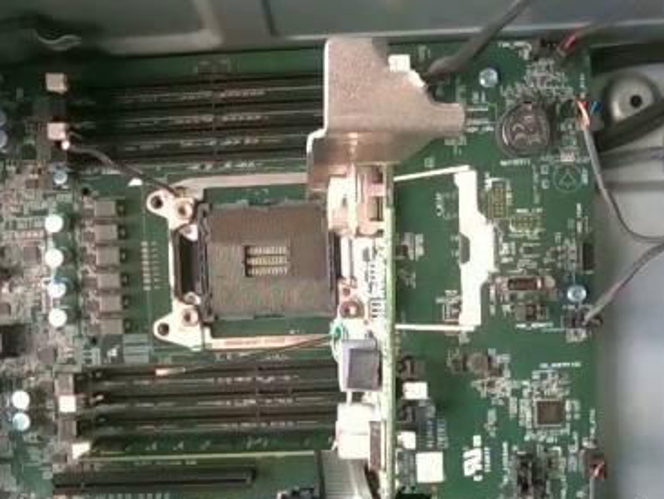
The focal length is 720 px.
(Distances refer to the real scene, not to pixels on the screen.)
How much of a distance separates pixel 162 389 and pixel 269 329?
54 mm

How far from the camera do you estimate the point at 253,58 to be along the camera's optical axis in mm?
317

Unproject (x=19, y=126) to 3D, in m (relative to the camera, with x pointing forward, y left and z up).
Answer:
(0.318, 0.139, 0.055)

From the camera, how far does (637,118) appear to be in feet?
1.07

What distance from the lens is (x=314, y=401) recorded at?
31.0cm

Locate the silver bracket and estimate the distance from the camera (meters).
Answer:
(372, 107), 0.123 meters

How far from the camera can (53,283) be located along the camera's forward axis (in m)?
0.31

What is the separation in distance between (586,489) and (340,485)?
208mm

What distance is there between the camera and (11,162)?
0.32 metres

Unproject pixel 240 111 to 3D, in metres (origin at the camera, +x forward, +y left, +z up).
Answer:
(0.315, 0.040, 0.059)

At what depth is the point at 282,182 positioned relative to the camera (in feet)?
1.03

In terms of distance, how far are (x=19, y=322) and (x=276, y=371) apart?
0.12 m

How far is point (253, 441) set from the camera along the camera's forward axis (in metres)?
0.31

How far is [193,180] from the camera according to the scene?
12.43 inches

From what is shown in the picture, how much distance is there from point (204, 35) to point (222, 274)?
0.332 feet
